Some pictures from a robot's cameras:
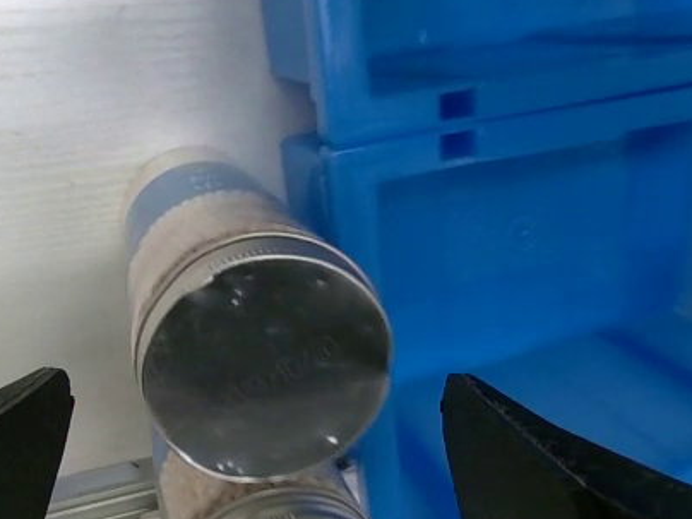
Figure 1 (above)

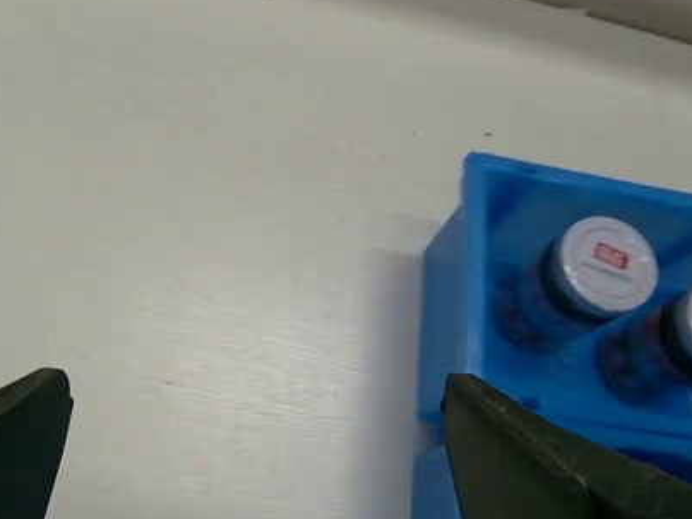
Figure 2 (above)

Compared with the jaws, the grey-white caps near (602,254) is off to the right.
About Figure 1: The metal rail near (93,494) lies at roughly 32 centimetres from the camera.
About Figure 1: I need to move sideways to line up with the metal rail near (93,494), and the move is 8 centimetres to the left.
